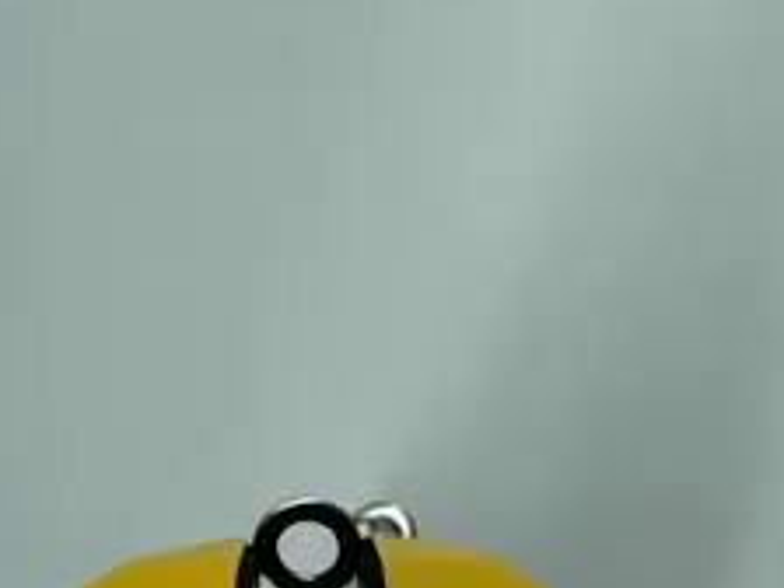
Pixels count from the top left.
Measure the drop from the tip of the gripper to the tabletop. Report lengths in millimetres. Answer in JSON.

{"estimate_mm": 98}

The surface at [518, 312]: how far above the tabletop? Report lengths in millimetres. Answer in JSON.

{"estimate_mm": 0}

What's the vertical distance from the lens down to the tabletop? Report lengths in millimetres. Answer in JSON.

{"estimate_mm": 228}

